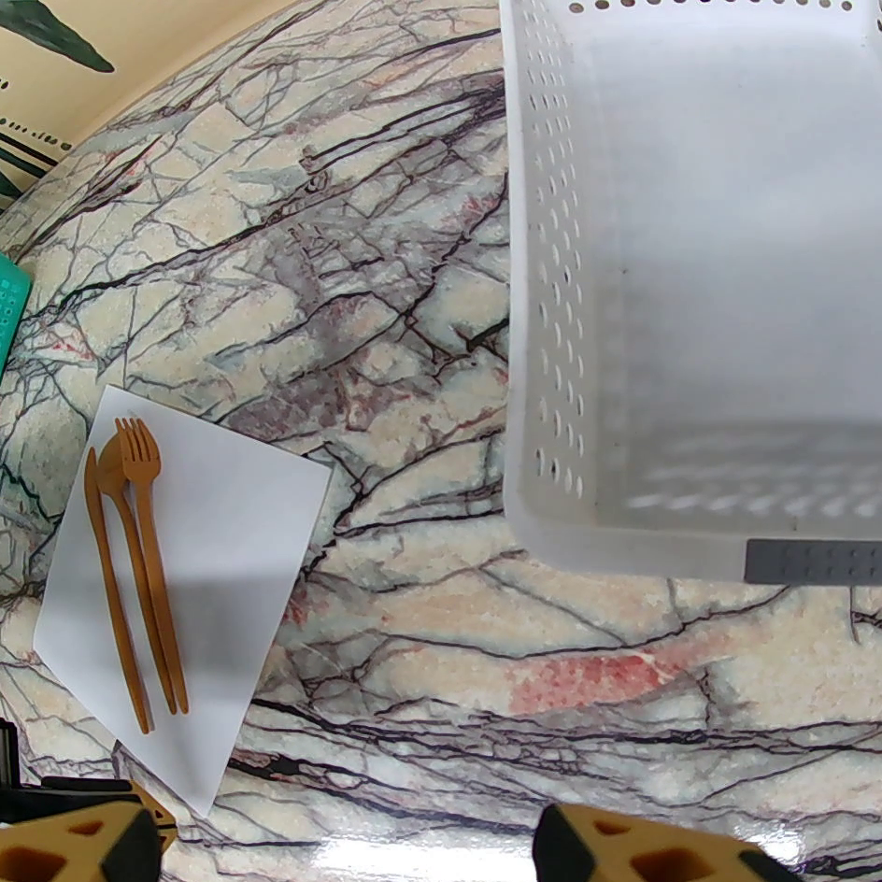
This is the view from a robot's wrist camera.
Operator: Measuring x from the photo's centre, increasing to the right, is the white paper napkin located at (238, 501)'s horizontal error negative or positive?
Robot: negative
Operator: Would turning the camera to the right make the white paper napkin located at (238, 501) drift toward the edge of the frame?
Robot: yes
